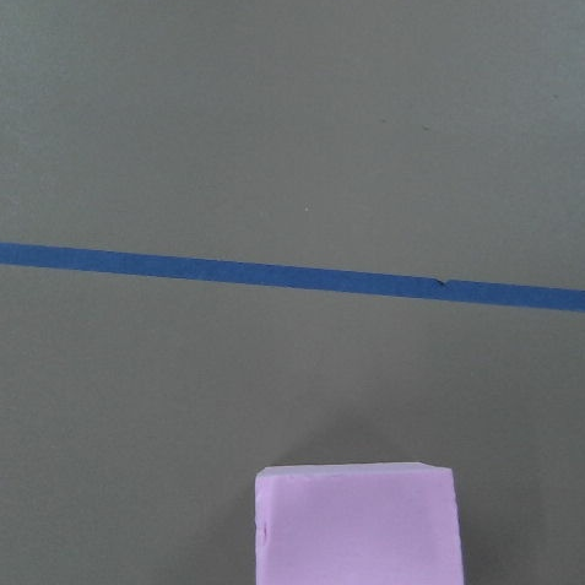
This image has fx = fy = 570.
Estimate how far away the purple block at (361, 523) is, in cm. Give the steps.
Physical size ≈ 6.2 cm
Edge pixels: (256, 523), (458, 523)
Size in the image = 458 - 256 = 202 px
Distance = focal length * physical size / size in the image = 570 * 6.2 / 202 = 17.5 cm
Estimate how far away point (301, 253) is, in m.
0.26
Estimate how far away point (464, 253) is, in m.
0.26
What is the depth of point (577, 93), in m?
0.28
